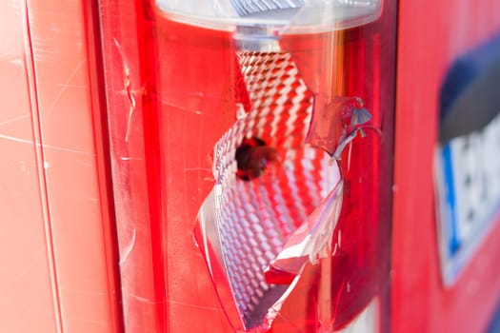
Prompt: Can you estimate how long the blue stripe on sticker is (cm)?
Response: 9.8

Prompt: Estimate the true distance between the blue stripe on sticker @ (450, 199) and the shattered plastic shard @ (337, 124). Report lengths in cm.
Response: 26.3

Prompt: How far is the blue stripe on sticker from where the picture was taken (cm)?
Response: 86.8

